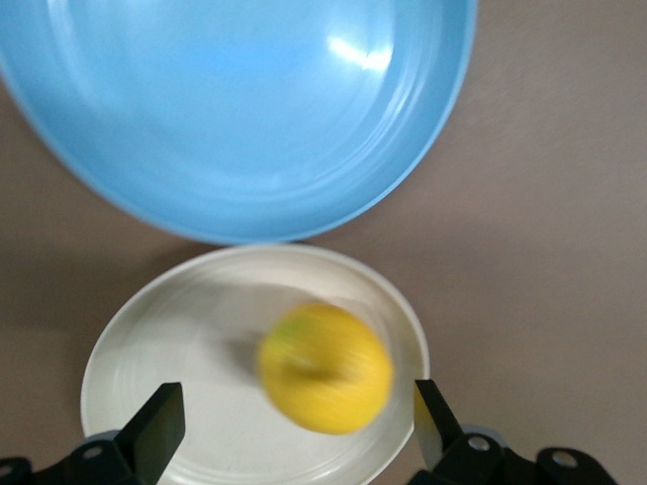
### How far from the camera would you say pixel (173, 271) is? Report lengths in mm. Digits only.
210

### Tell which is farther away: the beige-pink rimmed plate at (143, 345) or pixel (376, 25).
beige-pink rimmed plate at (143, 345)

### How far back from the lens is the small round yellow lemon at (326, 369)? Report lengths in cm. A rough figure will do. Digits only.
21

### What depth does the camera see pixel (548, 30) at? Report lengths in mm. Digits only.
212

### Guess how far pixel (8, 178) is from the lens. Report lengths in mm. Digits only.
195

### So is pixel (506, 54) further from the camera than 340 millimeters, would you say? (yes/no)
No.

